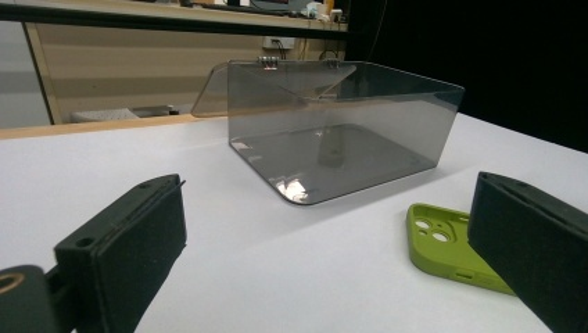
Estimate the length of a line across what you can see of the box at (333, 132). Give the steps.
True size: about 25.2 cm
Endpoints: (230, 128), (447, 137)
Size in the image = sqrt((447 - 230)^2 + (137 - 128)^2) = 217 px
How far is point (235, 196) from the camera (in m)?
0.27
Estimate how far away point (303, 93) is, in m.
0.42
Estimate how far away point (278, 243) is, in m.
0.23
